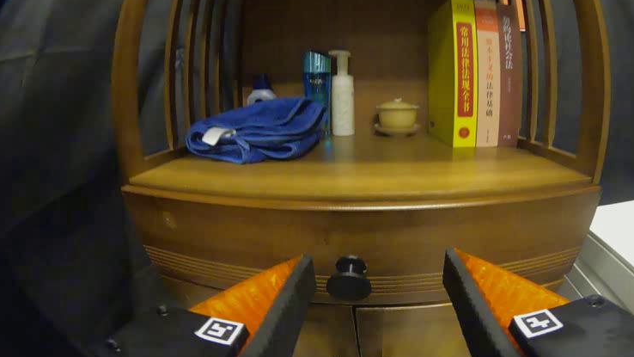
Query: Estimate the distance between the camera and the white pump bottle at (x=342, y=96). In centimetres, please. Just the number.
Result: 56.2
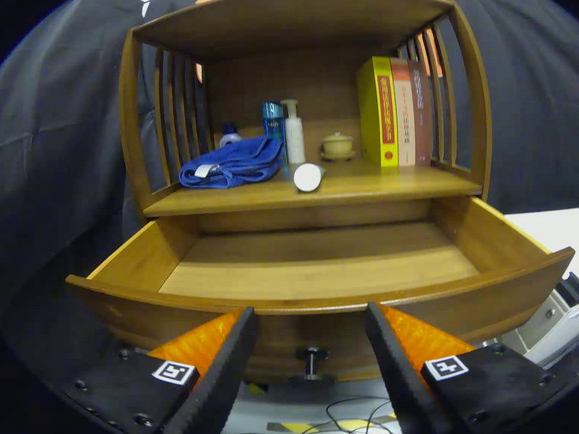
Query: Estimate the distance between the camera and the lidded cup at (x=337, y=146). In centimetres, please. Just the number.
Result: 59.5
